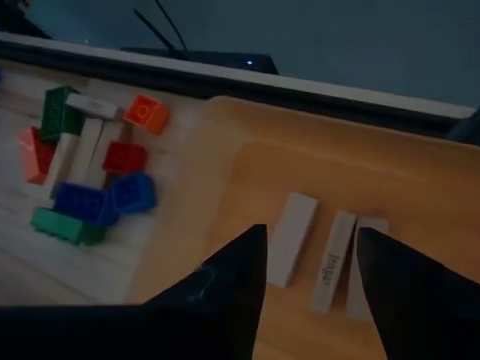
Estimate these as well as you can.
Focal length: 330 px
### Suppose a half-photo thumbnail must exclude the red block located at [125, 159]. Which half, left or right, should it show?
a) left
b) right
b) right

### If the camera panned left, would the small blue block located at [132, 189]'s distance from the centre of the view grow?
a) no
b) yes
a) no

